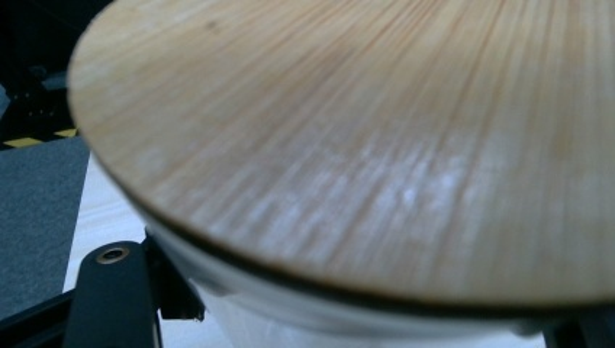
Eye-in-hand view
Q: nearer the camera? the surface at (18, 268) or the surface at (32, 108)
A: the surface at (18, 268)
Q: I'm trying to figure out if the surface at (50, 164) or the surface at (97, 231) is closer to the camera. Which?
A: the surface at (97, 231)
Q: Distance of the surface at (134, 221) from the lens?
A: roughly 208 mm
